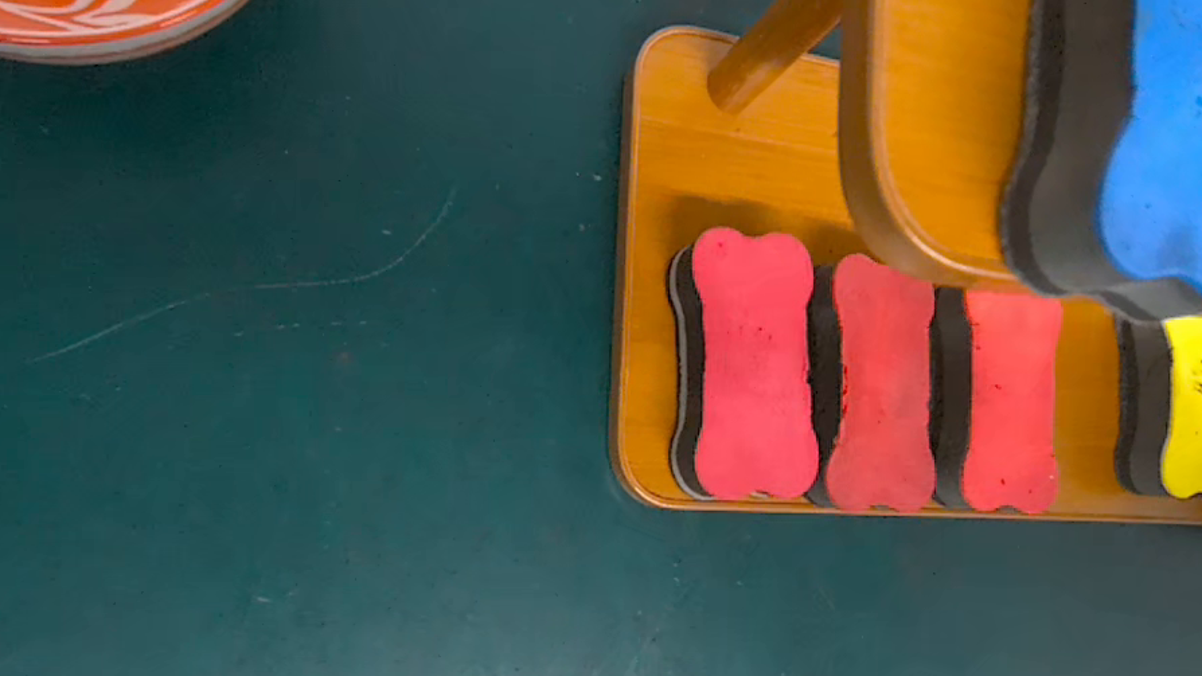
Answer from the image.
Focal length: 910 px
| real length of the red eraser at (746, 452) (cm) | 6.9 |
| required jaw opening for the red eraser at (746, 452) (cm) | 3.5 |
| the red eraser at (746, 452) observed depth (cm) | 24.7 |
